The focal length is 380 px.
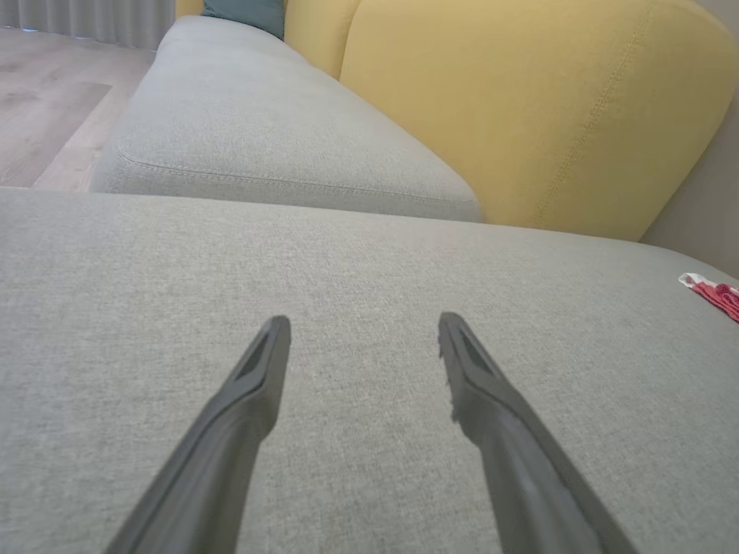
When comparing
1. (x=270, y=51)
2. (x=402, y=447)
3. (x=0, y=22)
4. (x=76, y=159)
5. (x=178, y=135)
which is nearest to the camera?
(x=402, y=447)

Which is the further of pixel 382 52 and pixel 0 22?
pixel 0 22

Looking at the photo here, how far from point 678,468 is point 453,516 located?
0.125 meters

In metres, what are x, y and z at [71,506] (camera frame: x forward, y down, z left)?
(0.101, 0.067, 0.087)

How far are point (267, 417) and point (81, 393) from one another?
9.7 centimetres

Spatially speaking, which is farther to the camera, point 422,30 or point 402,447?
point 422,30

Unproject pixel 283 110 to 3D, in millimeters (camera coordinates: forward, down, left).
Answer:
(614, -269, 139)

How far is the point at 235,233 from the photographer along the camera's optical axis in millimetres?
254

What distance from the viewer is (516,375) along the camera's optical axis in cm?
19.2

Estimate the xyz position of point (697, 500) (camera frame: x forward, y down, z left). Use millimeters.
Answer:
(158, 99, -146)

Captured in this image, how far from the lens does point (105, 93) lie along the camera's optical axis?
66.48 inches

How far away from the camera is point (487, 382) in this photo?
0.257 ft

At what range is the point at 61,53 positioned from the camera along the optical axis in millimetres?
2124

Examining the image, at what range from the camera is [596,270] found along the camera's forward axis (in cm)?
35.4

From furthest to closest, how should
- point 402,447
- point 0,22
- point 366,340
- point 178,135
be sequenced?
point 0,22 → point 178,135 → point 366,340 → point 402,447

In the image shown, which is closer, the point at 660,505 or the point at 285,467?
the point at 285,467

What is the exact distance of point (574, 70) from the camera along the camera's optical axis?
21.44 inches

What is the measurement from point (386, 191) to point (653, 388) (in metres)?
0.399

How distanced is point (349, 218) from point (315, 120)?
1.176 ft

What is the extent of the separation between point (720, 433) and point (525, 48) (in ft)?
2.071

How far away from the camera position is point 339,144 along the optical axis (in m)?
0.567

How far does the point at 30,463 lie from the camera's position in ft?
0.350

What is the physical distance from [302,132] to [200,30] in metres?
1.295
